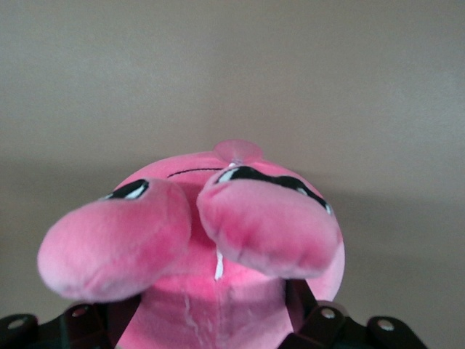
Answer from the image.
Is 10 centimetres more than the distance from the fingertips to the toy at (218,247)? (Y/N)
Y

